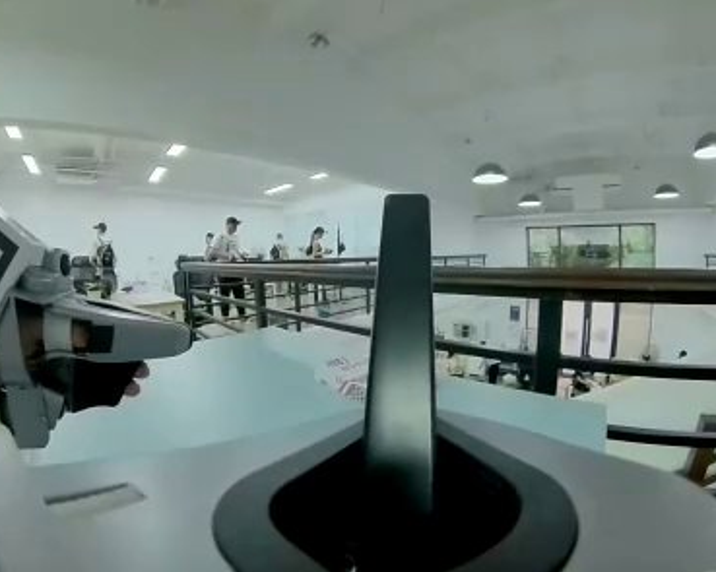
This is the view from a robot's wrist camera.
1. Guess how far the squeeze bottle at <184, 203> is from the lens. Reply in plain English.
I don't see the squeeze bottle anywhere in the frame.
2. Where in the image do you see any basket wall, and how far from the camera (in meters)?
I don't see the basket wall anywhere in the frame.
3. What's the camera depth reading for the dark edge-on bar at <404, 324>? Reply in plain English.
The dark edge-on bar at <404, 324> appears at a camera distance of 0.08 m.
